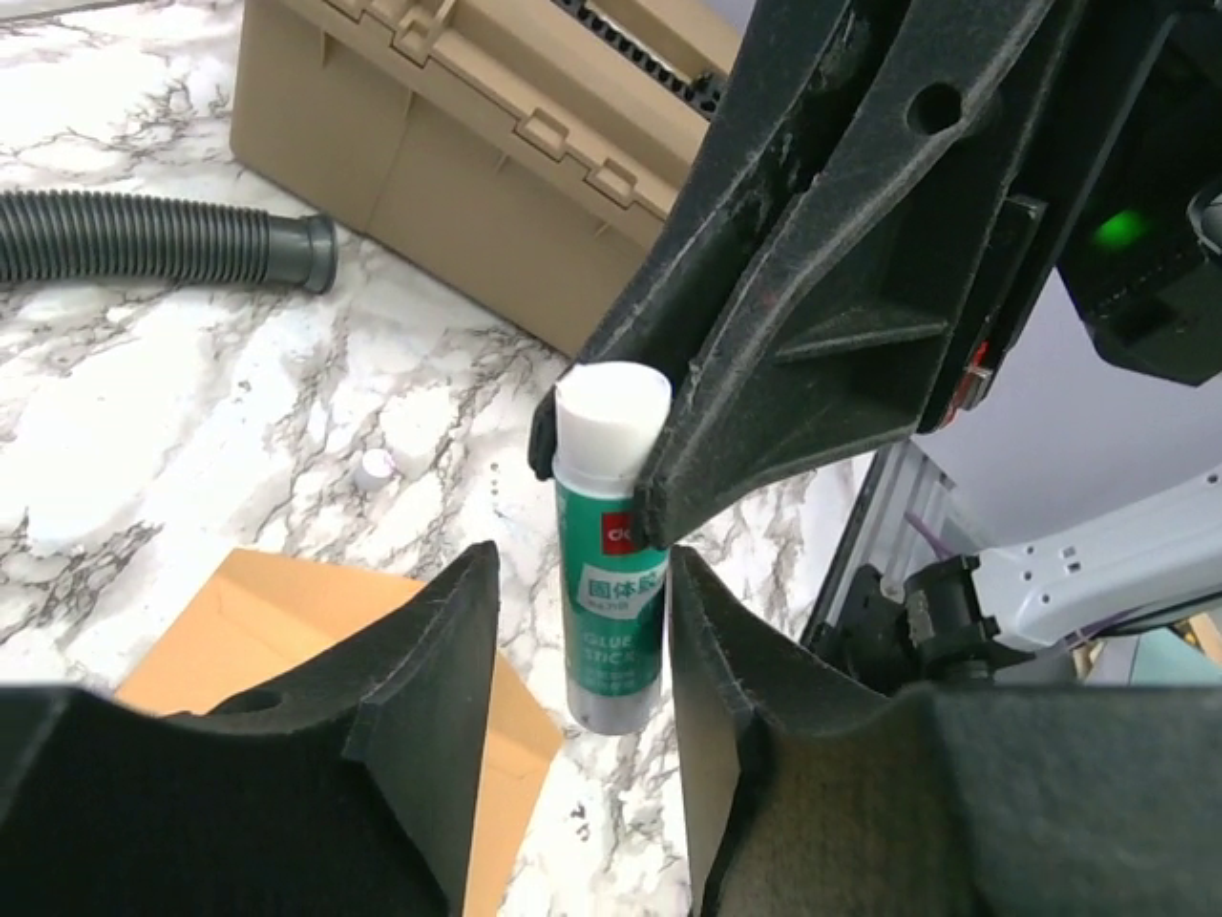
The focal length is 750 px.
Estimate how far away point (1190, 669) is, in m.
0.826
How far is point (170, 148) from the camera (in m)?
0.508
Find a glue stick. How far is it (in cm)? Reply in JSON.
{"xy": [613, 405], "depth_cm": 11.3}
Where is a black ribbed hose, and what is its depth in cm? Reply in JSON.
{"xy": [58, 234], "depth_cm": 40.2}
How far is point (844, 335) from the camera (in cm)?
13.7
